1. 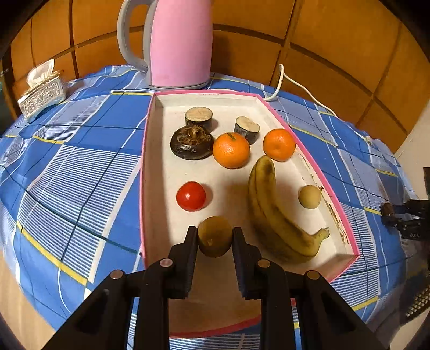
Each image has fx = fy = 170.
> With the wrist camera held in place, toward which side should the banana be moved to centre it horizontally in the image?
Left
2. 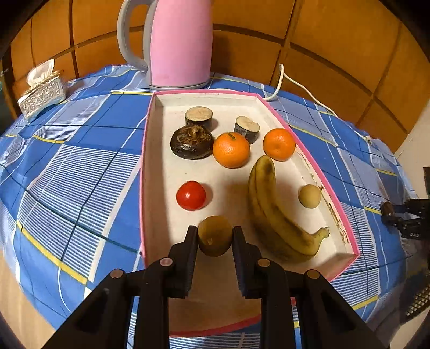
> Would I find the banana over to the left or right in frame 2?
Right
